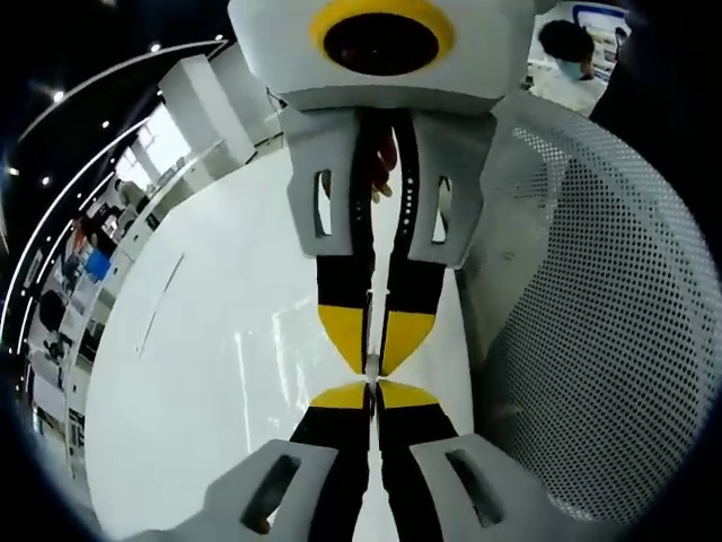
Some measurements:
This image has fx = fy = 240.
Operator: Are the camera and the spot at (472, 333) less than 50 cm apart? Answer yes or no.
Robot: yes
Operator: Which is more close to camera, the spot at (236, 455) or the spot at (366, 297)?
Robot: spot at (366, 297)
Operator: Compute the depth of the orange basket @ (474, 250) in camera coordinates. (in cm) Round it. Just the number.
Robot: not in frame
Operator: Figure out whether the glossy white table @ (214, 373) or the spot at (375, 99) is nearer the camera.
Robot: spot at (375, 99)
